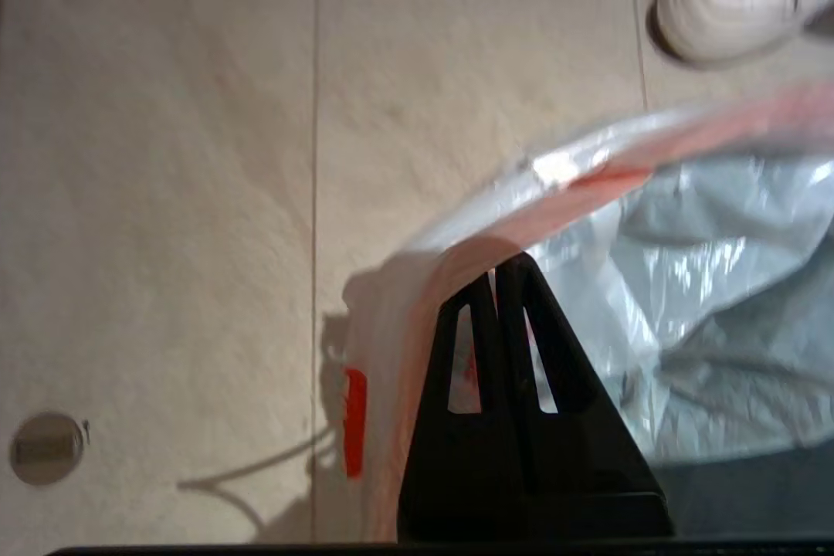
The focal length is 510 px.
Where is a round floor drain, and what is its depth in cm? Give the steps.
Position in the image: (46, 449)
Edges: (44, 485), (49, 411)
Size in the image = √((49 − 44)² + (485 − 411)²) = 74 px
True size ≈ 6.4 cm
Depth = focal length × true size ÷ size in the image = 510 × 6.4 ÷ 74 = 44.1 cm
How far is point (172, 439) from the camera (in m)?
0.453
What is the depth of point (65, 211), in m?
0.476
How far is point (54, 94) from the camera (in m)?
0.489
